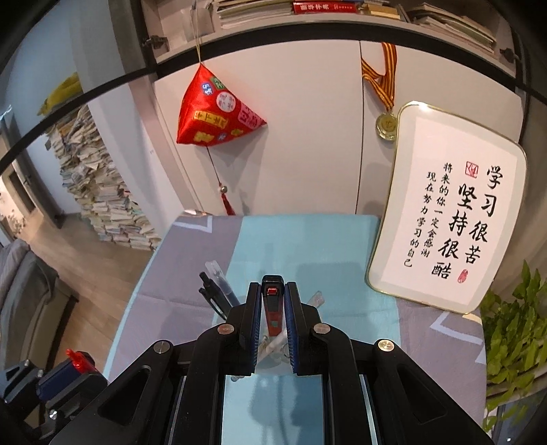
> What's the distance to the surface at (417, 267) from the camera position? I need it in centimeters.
The depth is 21.7 centimeters.
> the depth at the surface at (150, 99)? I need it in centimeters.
Estimated at 41.8 centimeters.
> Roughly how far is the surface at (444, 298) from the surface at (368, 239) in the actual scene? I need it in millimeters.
Roughly 160 millimeters.
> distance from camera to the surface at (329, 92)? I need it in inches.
The camera is 14.5 inches from the surface at (329, 92).
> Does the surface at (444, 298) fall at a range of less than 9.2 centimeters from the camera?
No.
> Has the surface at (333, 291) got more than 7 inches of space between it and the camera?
Yes.
